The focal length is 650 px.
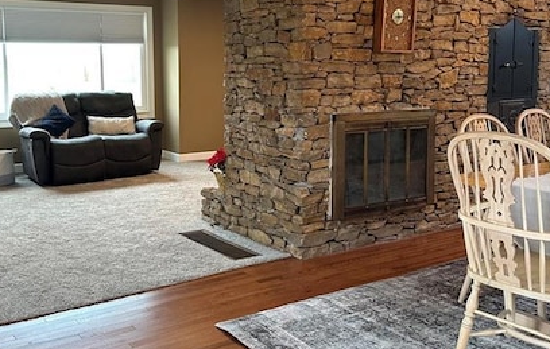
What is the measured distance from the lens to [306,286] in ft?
12.3

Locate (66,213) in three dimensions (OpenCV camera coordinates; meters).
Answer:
(-1.78, 0.33, 5.44)

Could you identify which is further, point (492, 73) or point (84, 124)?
point (84, 124)

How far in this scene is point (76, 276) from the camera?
377 centimetres

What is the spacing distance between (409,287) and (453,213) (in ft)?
5.41

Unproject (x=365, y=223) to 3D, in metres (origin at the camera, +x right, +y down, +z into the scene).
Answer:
(0.63, 0.34, 4.63)

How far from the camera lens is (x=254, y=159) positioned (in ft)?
15.3

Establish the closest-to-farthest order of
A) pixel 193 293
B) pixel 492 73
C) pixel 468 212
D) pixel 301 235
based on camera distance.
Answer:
pixel 468 212 → pixel 193 293 → pixel 301 235 → pixel 492 73

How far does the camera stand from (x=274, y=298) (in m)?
3.53

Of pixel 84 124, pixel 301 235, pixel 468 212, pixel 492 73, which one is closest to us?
pixel 468 212

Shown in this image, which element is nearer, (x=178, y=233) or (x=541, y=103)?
(x=178, y=233)

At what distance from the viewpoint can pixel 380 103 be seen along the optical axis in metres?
4.56

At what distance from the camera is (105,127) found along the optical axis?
7.41 meters

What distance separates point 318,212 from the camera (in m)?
4.34

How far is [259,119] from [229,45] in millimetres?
648

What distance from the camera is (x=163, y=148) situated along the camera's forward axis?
878 centimetres

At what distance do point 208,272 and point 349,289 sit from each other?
2.78ft

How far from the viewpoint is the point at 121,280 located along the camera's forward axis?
12.2 ft

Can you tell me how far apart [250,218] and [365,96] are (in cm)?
119

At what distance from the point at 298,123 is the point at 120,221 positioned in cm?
181

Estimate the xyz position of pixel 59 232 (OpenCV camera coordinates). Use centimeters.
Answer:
(-162, 44, 481)

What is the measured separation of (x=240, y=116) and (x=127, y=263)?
1378mm

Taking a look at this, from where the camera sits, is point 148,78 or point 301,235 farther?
point 148,78
